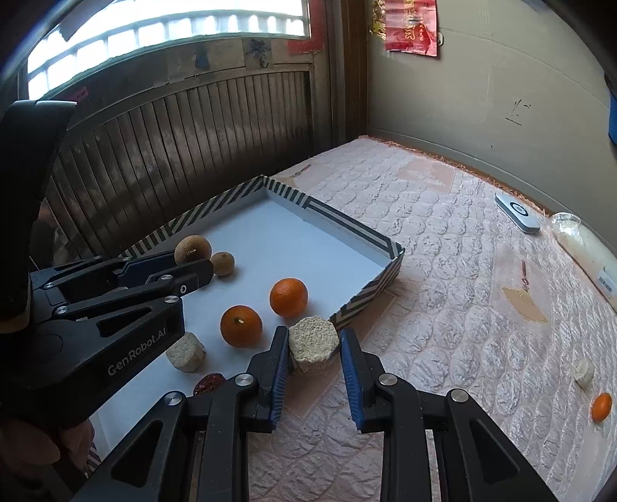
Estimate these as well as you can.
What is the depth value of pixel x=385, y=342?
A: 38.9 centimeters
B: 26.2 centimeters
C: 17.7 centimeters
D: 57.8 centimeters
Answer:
C
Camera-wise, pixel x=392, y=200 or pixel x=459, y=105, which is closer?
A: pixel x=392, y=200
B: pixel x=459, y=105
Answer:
A
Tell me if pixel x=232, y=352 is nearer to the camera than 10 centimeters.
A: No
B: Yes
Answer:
A
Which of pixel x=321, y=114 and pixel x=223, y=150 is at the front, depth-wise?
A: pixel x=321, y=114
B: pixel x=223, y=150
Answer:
B
